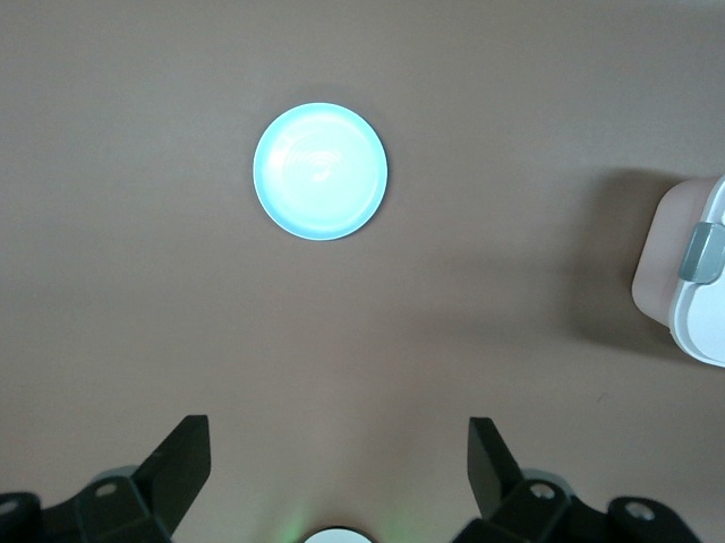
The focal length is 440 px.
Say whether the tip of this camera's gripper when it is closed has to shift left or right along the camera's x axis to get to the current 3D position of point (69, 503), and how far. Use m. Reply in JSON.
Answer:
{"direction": "left", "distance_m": 0.061}

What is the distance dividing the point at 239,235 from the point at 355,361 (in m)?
0.25

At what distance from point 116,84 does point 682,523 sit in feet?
2.40

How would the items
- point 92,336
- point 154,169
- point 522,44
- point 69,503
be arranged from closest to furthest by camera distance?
point 69,503
point 522,44
point 154,169
point 92,336

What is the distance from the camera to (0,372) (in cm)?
69.0

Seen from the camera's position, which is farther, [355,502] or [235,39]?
[355,502]

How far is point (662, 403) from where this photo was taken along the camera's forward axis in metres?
0.66

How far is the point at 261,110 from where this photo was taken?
1.978 ft

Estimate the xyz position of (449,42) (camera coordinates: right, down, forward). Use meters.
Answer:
(0.110, -0.310, 0.578)

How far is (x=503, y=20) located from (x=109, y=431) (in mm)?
845

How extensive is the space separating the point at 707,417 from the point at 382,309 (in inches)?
20.48

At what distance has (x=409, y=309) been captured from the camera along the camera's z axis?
64.7cm

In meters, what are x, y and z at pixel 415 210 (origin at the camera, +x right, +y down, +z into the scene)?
(0.069, -0.092, 0.620)

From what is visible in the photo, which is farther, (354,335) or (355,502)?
(355,502)

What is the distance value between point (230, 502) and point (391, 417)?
307 millimetres

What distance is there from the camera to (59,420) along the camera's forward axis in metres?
0.70

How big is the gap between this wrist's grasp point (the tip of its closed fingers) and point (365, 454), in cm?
57.2

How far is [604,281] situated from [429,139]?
322mm

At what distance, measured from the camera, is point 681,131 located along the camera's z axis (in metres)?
0.59

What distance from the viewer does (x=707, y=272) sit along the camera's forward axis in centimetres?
46.6

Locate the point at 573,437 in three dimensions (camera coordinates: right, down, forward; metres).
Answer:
(0.321, 0.249, 0.674)

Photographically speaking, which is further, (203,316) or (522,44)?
(203,316)

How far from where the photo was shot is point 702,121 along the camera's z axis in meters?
0.58

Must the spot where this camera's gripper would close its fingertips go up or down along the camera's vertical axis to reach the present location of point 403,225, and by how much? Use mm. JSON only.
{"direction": "up", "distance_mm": 134}

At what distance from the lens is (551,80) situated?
1.908ft

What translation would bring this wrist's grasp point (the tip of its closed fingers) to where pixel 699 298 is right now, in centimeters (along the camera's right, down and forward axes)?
(37.3, -3.9, 30.9)

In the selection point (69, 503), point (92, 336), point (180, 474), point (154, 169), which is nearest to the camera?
point (69, 503)
